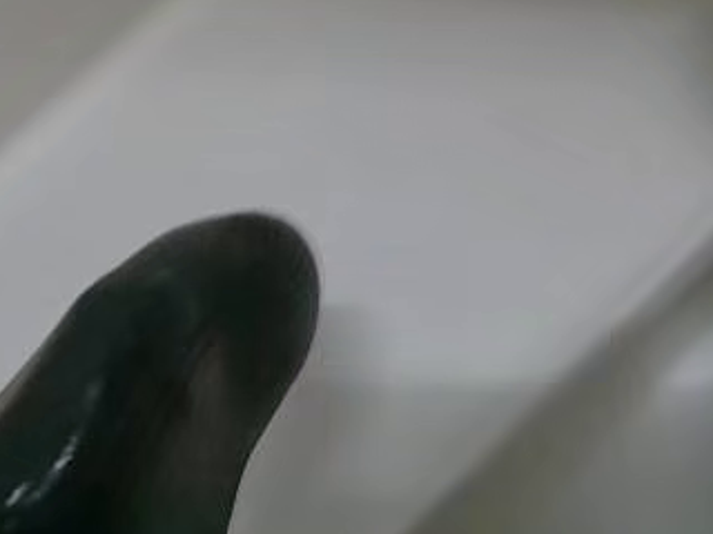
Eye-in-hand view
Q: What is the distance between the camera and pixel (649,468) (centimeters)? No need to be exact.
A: Roughly 10 cm.
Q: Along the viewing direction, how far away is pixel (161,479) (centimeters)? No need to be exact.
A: 7 cm.
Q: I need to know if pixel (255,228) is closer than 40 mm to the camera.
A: No.
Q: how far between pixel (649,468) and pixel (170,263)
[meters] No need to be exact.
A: Somewhere around 0.06 m.
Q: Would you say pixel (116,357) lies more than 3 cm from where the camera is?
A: Yes.
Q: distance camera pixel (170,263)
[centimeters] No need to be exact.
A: The depth is 8 cm.
